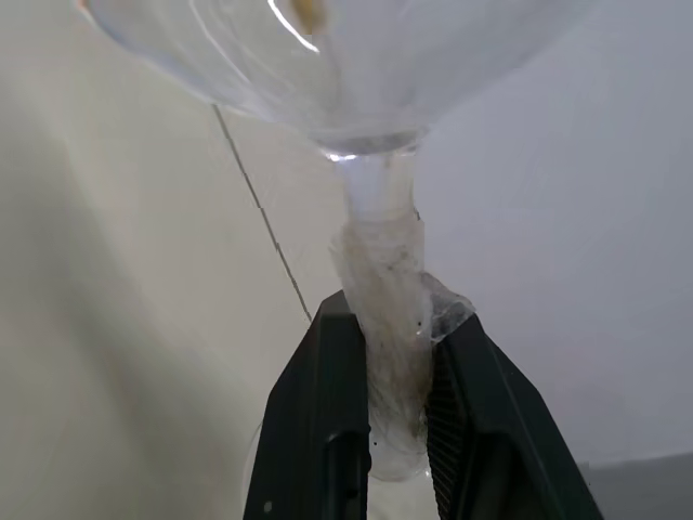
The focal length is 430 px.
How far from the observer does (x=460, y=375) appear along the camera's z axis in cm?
6.4

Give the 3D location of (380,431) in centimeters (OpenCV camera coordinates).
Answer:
(0.7, 3.2, 8.2)

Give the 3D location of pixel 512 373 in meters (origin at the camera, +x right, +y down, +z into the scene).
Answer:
(0.028, 0.018, 0.070)

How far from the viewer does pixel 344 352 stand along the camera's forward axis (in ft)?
0.217

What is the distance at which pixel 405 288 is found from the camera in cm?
7.0

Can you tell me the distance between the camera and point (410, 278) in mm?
70

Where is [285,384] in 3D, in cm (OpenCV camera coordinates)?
(-0.9, 1.9, 6.6)

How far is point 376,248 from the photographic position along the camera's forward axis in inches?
2.77

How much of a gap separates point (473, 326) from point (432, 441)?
0.022 m

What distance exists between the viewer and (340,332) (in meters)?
0.070

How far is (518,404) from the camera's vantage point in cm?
6.3

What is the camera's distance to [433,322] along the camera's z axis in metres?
0.071

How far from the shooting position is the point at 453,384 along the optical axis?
0.064 metres

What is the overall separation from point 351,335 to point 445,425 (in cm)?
2.1
